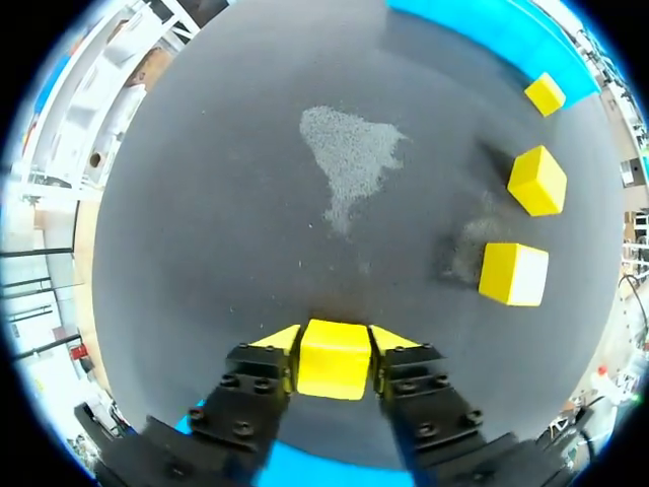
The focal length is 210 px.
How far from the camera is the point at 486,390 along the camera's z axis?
10.4 cm

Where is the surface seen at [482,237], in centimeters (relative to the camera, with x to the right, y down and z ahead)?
(8.6, -0.6, 10.2)

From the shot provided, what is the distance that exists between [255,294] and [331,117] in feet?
0.362

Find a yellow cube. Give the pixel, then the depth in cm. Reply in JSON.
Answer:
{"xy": [334, 368], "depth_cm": 7.8}

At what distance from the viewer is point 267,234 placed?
0.111 m

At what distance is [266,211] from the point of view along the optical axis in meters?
0.110

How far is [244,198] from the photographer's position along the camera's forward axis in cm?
11.1

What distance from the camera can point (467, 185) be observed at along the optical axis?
10.2cm

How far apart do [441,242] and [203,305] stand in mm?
148

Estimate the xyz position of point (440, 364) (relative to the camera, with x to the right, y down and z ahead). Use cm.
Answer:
(4.1, 4.5, 6.6)

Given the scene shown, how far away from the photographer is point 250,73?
10.9 cm

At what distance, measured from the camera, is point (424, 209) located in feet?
0.343

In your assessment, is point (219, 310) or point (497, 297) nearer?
point (497, 297)

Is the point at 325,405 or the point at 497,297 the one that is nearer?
the point at 497,297

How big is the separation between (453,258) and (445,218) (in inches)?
0.87

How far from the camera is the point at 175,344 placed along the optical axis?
0.390 feet

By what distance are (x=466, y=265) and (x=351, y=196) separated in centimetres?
7.5
